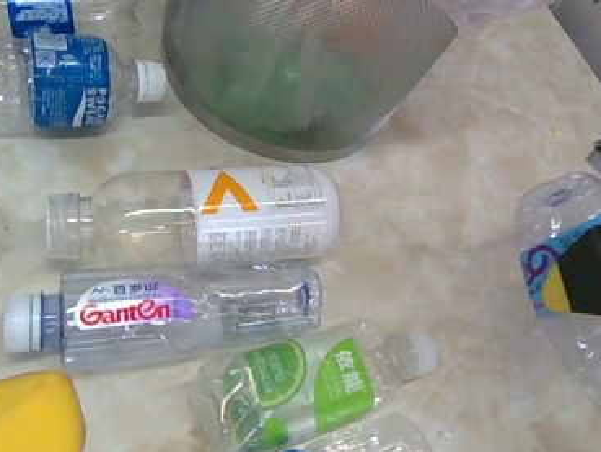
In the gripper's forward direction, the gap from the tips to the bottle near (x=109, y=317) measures 0.212 metres.
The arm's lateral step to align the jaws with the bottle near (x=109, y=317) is 0.160 metres left.
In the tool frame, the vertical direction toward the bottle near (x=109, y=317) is down.
